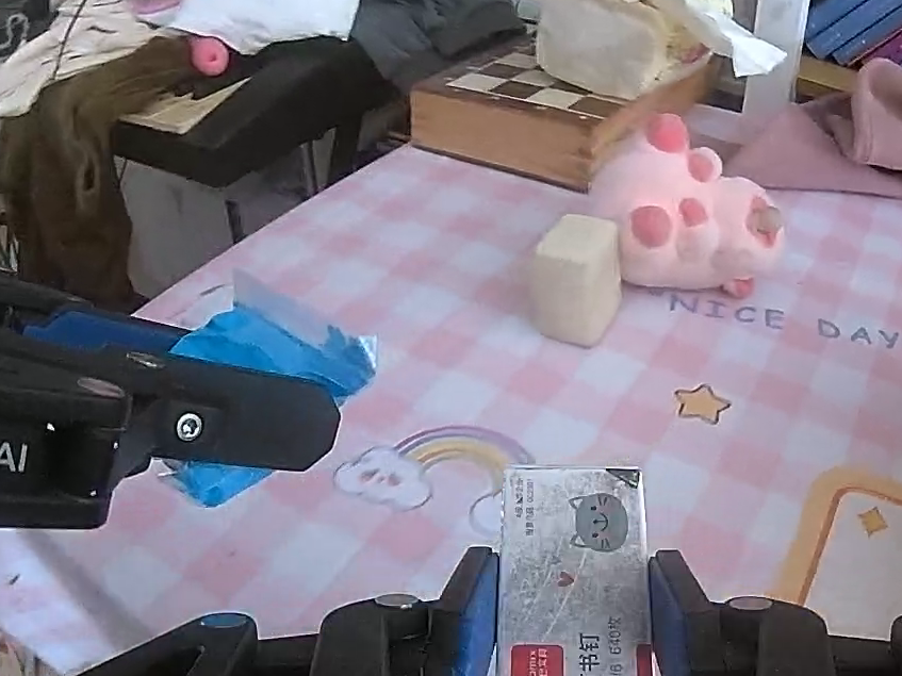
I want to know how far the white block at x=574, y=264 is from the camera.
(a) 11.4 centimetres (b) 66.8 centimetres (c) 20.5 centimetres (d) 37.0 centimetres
d

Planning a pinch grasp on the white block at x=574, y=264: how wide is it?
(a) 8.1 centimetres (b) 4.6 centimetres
b

